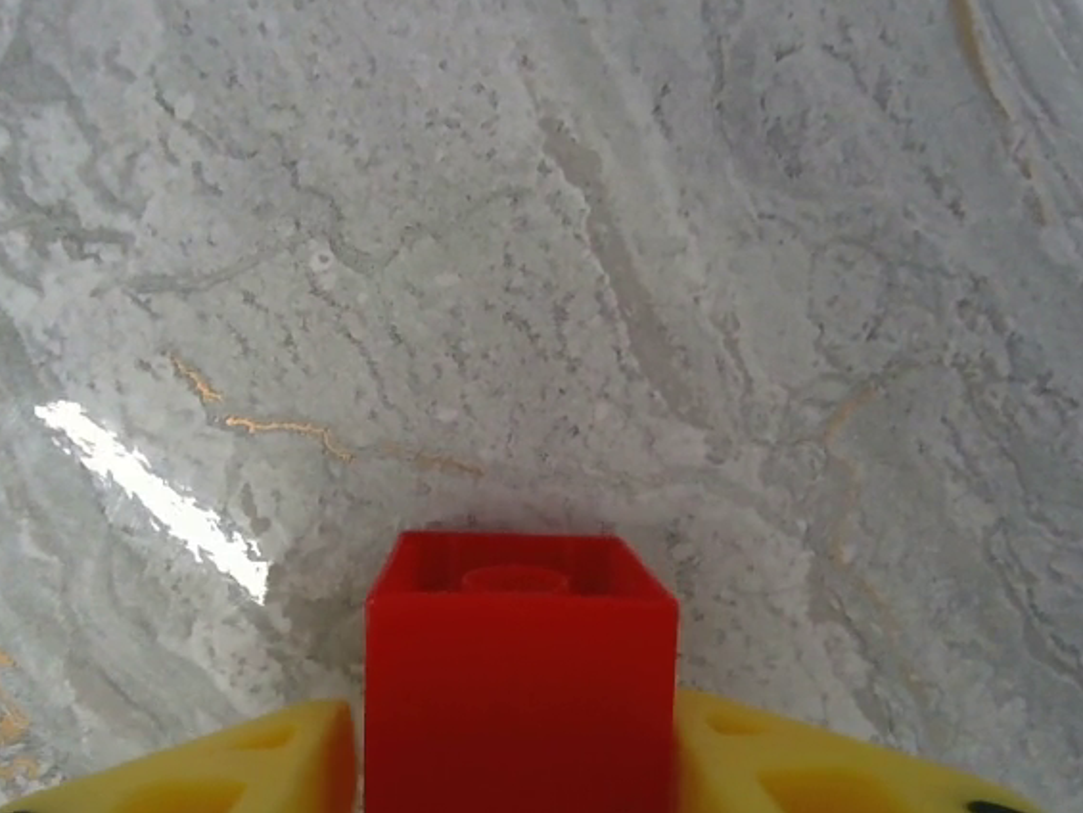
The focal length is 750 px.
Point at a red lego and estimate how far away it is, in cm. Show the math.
Position in the image: (520, 650)
Opposite edges: (367, 718), (671, 723)
Size in the image = sqrt((671 - 367)^2 + (723 - 718)^2) = 304 px
Real size ≈ 3.0 cm
Depth = focal length * real size / size in the image = 750 * 3.0 / 304 = 7.4 cm
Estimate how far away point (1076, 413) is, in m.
0.106
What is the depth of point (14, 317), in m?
0.102
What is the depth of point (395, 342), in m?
0.103
